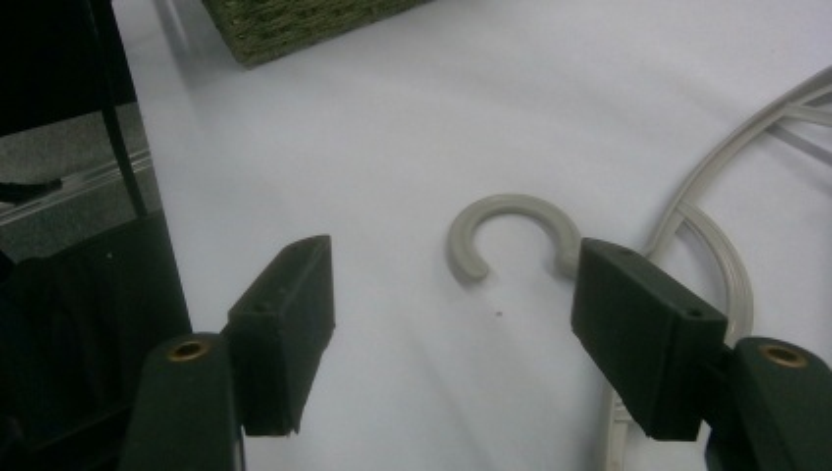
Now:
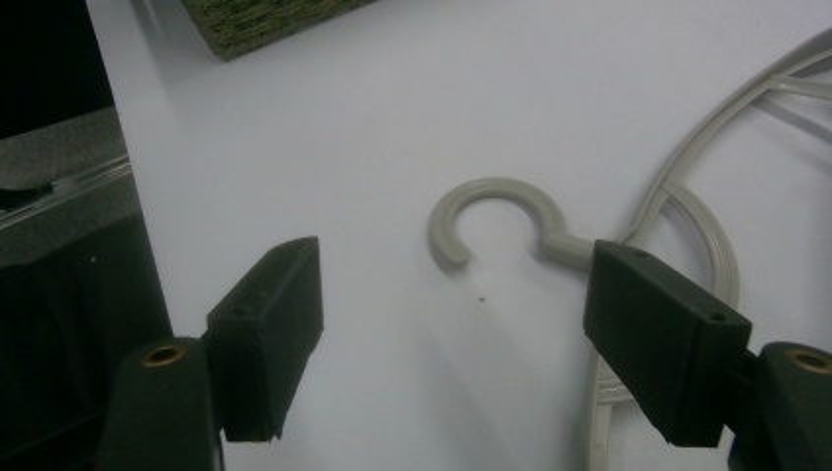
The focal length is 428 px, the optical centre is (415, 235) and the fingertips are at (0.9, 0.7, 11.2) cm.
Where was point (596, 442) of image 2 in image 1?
[612, 460]
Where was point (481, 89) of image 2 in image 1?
[500, 106]
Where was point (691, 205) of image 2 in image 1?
[706, 228]
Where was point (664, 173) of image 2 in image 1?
[679, 196]
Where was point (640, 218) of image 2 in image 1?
[656, 240]
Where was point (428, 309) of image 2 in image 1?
[445, 321]
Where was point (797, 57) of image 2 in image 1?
[811, 87]
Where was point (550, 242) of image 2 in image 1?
[567, 260]
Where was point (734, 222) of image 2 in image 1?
[749, 247]
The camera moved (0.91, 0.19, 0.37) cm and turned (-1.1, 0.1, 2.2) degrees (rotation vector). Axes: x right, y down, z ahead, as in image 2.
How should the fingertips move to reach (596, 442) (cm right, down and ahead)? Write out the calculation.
Same point in image 1: (612, 460)
Lens distortion: small
With the camera's turn undone = (612, 460) rotated by (1.1, -0.1, -2.2) degrees = (617, 442)
Disparity in x = 617 - 596 = 21 px
Pixels from centre = 617 - 415 = 202 px
Depth = (focal length × move right - pixels from centre × move ahead) / disparity = (428 × 0.91 - 202 × 0.37) / 21 = (389.48 - 74.74) / 21 = 314.74 / 21 = 15.0 cm
Right of the camera ≈ 6.4 cm
Down from the camera ≈ 7.4 cm
Offset = (right, down, depth) - fingertips = (6.4, 7.4, 15.0) - (0.9, 0.7, 11.2) = (5.5, 6.7, 3.8) cm
Between the fingers? no
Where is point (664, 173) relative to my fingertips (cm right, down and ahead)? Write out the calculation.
Same point in image 1: (679, 196)
Lens distortion: small
With the camera's turn undone = (679, 196) rotated by (1.1, -0.1, -2.2) degrees = (677, 178)
Disparity in x = 677 - 664 = 13 px
Pixels from centre = 677 - 415 = 262 px
Depth = (focal length × move right - pixels from centre × move ahead) / disparity = (428 × 0.91 - 262 × 0.37) / 13 = (389.48 - 96.94) / 13 = 292.54 / 13 = 22.5 cm
Right of the camera = (x - centre x) × depth / focal length = (664 - 415) × 22.5 / 428 = 13.1 cm
Down from the camera = (y - centre y) × depth / focal length = (173 - 235) × 22.5 / 428 = -3.3 cm
Offset = (right, down, depth) - fingertips = (13.1, -3.3, 22.5) - (0.9, 0.7, 11.2) = (12.2, -4.0, 11.3) cm
Between the fingers? no
